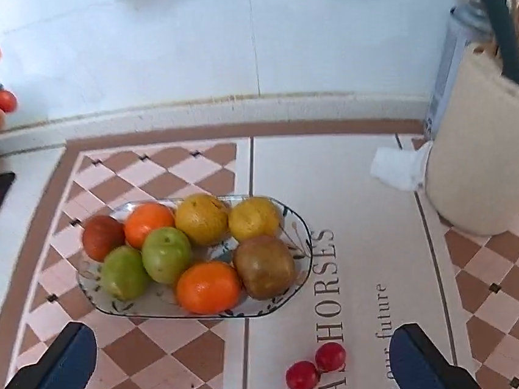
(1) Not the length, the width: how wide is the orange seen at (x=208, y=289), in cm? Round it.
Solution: The orange seen at (x=208, y=289): about 6 cm.
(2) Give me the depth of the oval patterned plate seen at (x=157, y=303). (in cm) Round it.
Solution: That's 40 cm.
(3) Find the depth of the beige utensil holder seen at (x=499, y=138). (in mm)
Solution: 313 mm or so.
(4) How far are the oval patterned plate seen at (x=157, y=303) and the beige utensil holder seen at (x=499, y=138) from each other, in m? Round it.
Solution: Roughly 0.41 m in a straight line.
